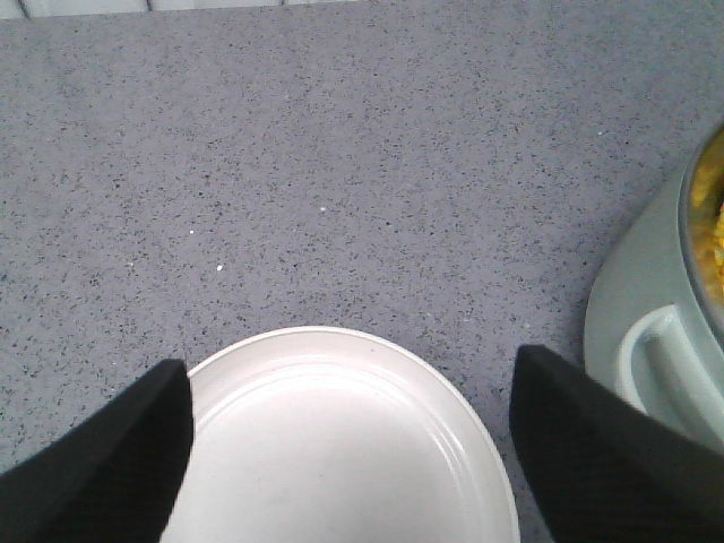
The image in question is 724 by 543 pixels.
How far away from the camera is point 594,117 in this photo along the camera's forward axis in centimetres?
46.0

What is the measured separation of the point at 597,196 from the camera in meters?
0.41

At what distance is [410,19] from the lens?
543 millimetres

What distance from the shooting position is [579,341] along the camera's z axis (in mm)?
347

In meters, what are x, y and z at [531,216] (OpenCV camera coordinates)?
(0.132, -0.022, 0.403)

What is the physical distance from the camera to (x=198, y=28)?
53.9 cm

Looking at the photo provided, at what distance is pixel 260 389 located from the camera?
0.32 m

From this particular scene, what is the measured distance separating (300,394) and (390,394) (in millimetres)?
51

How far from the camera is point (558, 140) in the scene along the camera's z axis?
0.45m

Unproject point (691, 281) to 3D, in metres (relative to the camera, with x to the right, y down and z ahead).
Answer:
(0.131, 0.013, 0.215)

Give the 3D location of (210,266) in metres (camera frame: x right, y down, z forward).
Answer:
(-0.093, 0.013, 0.382)

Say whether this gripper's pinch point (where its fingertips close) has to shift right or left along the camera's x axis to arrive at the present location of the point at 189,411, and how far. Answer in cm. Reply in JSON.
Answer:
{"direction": "left", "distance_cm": 3.3}

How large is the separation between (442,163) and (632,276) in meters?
0.20

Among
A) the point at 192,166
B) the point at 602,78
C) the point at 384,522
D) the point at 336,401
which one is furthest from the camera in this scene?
the point at 602,78

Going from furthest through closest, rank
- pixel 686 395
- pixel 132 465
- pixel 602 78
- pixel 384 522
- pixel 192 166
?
pixel 602 78, pixel 192 166, pixel 384 522, pixel 686 395, pixel 132 465

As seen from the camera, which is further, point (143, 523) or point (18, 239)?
point (18, 239)

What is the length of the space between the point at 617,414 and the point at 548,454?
0.063ft

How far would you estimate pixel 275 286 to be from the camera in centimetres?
37.2

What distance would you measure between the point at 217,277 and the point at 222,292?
12 mm

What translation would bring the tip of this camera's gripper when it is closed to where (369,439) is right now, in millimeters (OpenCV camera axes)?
(12, 74, 185)

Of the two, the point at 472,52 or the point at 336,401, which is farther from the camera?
the point at 472,52

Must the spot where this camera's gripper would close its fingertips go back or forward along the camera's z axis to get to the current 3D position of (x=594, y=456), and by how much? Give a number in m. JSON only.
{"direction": "back", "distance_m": 0.034}

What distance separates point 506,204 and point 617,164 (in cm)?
9.7

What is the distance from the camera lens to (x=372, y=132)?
1.494 ft

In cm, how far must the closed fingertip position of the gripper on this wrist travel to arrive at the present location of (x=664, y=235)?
18.3

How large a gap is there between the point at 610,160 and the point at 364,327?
0.778 ft

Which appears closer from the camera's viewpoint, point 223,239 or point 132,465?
point 132,465
